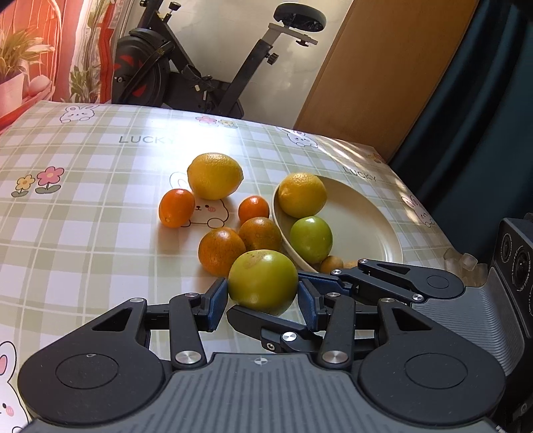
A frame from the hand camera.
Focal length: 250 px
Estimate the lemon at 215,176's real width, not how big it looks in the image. My estimate is 6cm.
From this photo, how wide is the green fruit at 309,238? I'd put it at 5cm.
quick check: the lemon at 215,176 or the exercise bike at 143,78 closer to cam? That would be the lemon.
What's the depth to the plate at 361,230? It's 34cm away.
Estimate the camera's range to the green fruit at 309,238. The green fruit at 309,238 sits about 25cm away.
